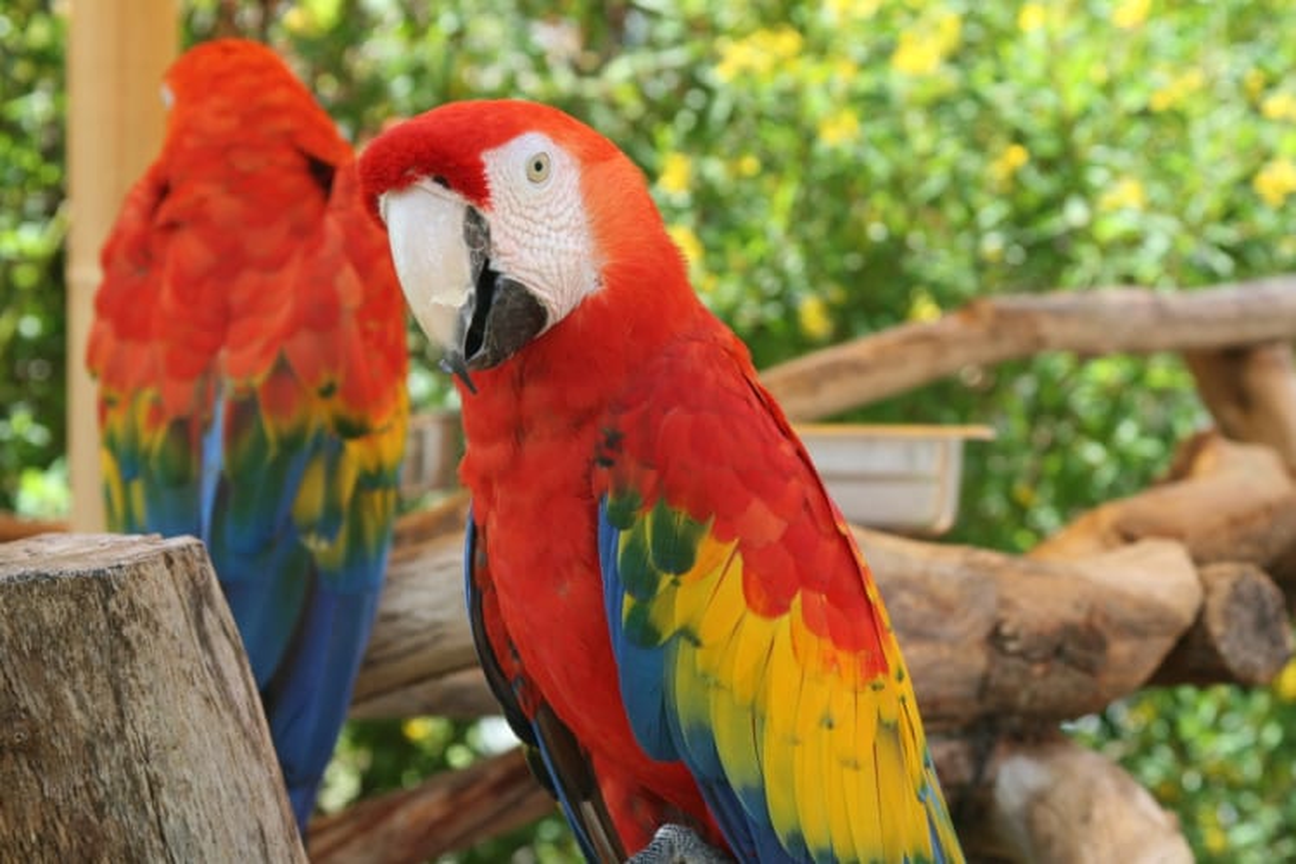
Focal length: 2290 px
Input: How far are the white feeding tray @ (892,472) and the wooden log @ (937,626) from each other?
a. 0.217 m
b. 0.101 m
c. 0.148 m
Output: a
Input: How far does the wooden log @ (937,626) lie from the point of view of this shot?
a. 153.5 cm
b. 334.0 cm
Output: a
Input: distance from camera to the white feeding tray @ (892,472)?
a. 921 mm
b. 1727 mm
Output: b
